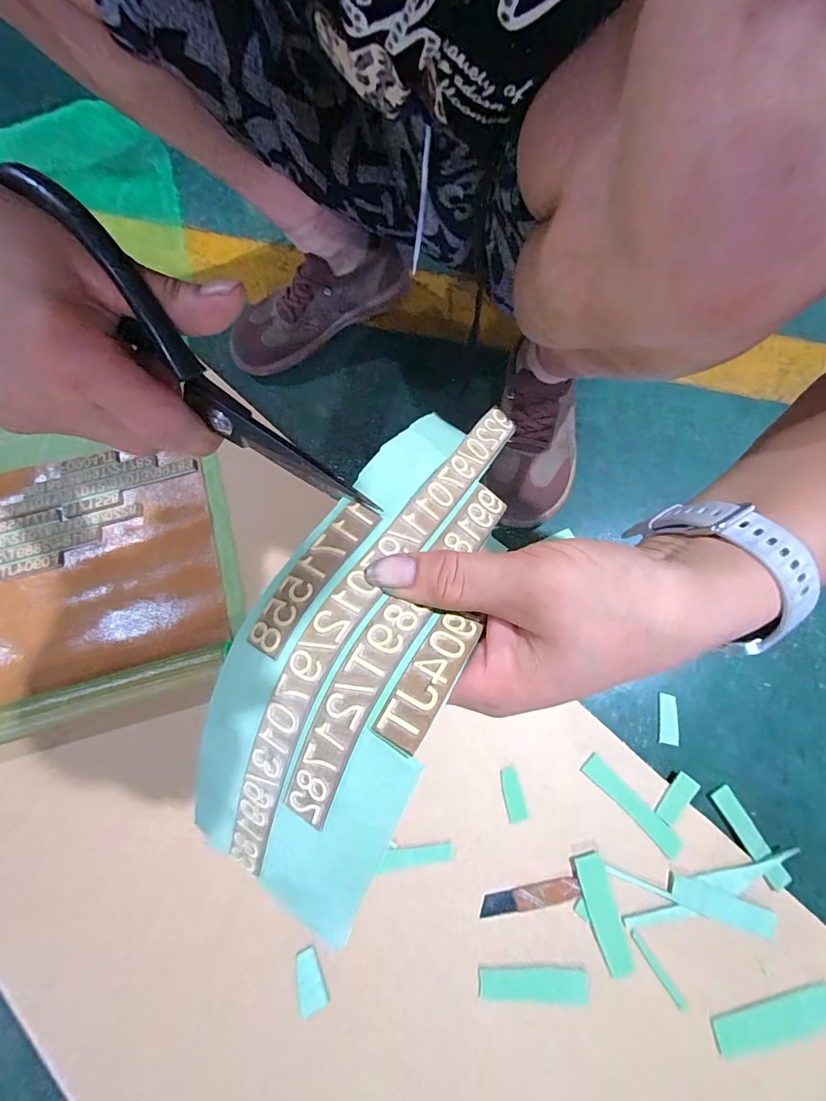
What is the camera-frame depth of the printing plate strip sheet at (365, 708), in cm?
17.2
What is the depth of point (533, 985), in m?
0.377
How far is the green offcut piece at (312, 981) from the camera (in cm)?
38.4
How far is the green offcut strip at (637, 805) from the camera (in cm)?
41.9
